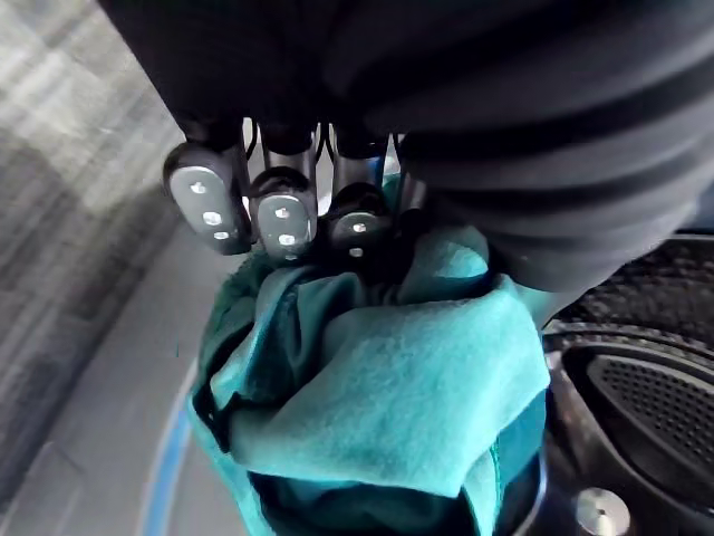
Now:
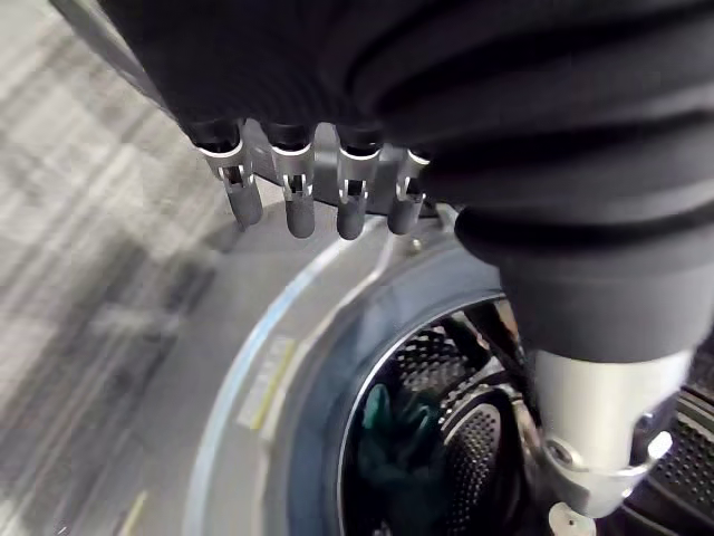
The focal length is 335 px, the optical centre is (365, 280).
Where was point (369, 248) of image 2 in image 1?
hidden
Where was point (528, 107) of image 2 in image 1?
on the gripper
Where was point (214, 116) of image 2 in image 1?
on the gripper
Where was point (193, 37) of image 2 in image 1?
on the gripper
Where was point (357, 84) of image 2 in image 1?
on the gripper
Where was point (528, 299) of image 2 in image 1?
on the gripper
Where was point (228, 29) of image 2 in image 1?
on the gripper
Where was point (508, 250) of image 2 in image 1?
on the gripper
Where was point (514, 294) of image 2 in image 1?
on the gripper
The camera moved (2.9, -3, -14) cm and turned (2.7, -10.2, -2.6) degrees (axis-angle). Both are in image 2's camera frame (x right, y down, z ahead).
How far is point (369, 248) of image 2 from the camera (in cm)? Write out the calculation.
Match in image 1: hidden, so can't triangulate
Estimated depth ~ 29.3 cm
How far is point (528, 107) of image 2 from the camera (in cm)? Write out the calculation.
Match in image 1: it moves with the camera, so can't triangulate
Estimated depth ~ 4.6 cm
